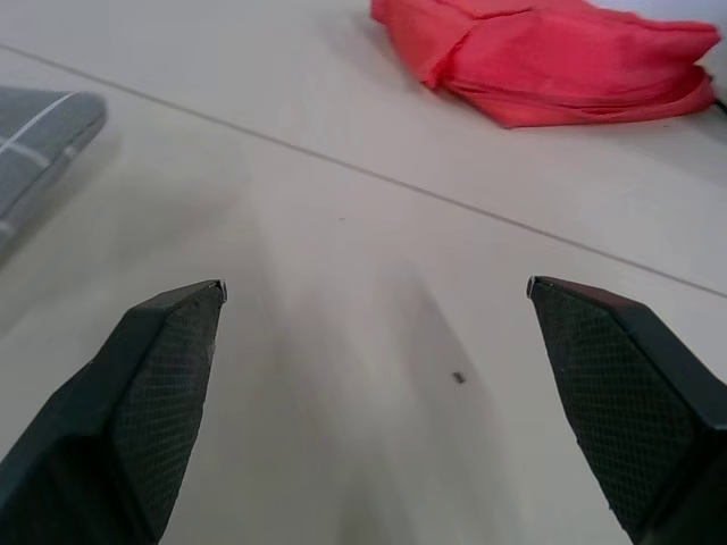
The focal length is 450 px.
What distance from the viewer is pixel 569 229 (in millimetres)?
214

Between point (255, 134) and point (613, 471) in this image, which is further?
point (255, 134)

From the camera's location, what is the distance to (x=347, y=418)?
0.130 meters

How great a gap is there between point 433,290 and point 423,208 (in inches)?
2.25

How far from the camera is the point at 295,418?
12.8 centimetres

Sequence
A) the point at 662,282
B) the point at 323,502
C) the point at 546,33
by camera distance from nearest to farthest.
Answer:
the point at 323,502, the point at 662,282, the point at 546,33

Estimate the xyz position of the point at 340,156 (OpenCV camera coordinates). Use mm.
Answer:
(-8, -59, 230)

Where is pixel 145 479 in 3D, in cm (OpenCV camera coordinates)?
(-3.0, 3.0, 6.4)

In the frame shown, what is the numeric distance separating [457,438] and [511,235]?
0.110 metres

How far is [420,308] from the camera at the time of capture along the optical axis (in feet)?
0.537

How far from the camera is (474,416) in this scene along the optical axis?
5.22 inches

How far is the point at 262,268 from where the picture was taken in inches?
6.70

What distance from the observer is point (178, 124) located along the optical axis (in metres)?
0.217

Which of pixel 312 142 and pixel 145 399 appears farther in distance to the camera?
pixel 312 142

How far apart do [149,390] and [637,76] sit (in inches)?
14.03

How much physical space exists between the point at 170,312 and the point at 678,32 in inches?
15.07

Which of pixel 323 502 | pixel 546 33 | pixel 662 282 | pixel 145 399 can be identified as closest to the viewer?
pixel 145 399

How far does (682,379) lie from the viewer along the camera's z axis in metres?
0.060

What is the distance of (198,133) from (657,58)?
30.7 cm

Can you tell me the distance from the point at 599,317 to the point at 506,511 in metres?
0.065

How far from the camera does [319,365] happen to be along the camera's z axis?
14.3 cm

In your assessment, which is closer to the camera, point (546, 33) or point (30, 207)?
point (30, 207)

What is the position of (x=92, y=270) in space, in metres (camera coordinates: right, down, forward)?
(-0.090, 0.000, 0.152)
